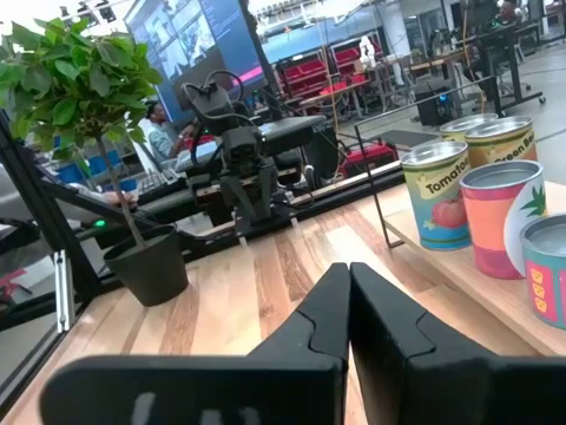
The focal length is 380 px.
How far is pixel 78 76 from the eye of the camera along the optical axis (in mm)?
519

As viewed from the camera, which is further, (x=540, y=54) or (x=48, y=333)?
(x=540, y=54)

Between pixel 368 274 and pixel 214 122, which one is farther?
pixel 214 122

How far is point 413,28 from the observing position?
4262mm

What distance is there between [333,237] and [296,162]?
0.149m

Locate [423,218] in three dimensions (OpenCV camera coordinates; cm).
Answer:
(14.6, 0.7, 38.6)

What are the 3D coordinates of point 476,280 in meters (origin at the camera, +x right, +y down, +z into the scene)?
(0.167, 0.058, 0.316)

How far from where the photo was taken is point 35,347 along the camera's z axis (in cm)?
64.2

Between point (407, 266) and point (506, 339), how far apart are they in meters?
0.167

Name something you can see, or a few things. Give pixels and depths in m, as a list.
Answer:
- shelf (485, 300): 0.294 m
- table (305, 262): 0.567 m
- cans (501, 218): 0.291 m

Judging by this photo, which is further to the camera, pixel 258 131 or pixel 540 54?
pixel 540 54

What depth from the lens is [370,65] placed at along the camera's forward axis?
4.327 meters

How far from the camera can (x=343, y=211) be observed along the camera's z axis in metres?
0.718

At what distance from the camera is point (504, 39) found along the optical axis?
4.075m

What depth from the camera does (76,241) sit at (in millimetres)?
773

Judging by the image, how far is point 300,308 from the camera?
77 mm

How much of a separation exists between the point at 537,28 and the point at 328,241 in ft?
17.560

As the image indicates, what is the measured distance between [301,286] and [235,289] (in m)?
0.111
